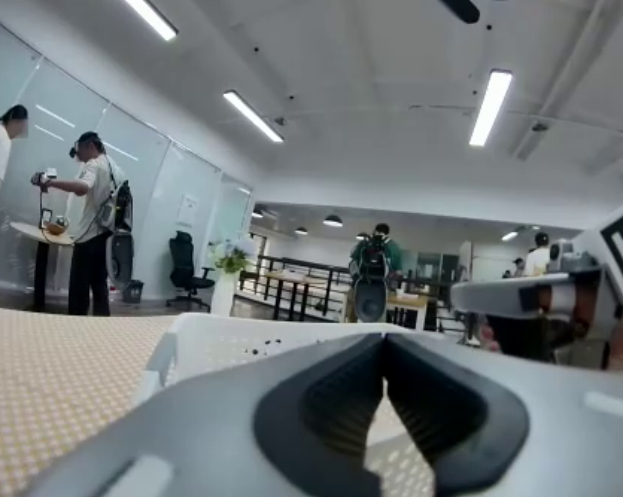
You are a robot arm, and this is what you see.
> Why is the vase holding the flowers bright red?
The vase is white, not red.
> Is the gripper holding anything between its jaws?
No object is visibly held between the dark jaws of the gripper.
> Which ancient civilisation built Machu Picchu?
The Inca civilisation.
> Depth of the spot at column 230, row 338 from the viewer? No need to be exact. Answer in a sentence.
I'd say 33 cm.
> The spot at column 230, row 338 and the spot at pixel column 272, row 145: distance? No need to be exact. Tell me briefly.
About 496 cm.
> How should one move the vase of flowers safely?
Keep it upright and grip it firmly.
